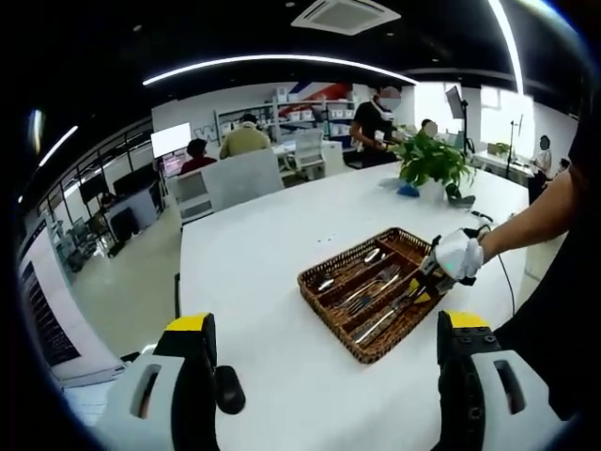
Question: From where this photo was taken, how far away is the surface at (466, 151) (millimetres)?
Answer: ~1570 millimetres.

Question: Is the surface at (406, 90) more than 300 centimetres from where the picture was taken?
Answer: Yes.

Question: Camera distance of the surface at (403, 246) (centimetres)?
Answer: ~56.7 centimetres.

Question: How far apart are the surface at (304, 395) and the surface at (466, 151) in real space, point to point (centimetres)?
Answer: ~237.2 centimetres.

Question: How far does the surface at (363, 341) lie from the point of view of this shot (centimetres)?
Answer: ~33.2 centimetres.

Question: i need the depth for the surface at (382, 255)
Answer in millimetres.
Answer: ~523 millimetres.

